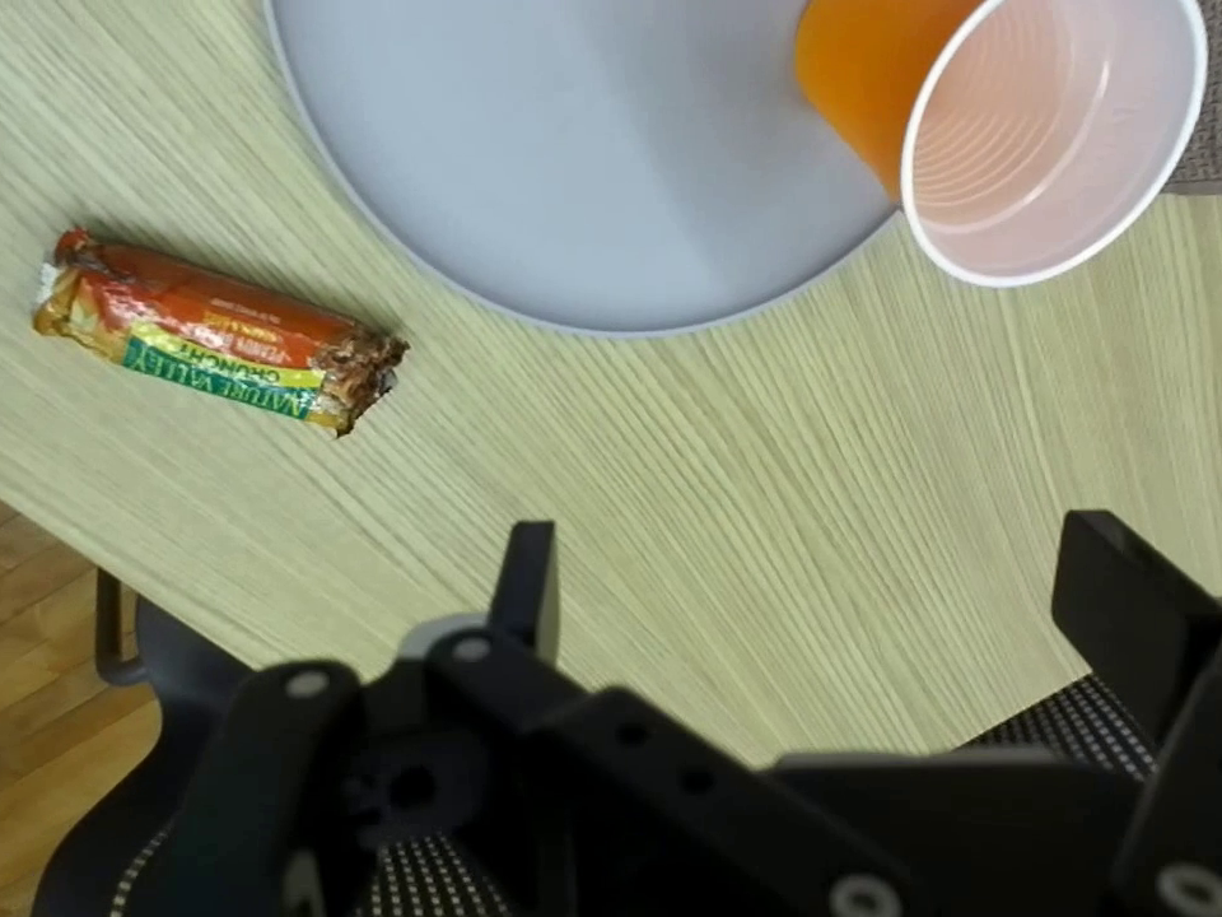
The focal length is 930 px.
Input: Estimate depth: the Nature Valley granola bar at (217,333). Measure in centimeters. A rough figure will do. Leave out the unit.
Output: 33
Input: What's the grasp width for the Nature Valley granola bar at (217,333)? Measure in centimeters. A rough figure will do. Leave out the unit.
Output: 4
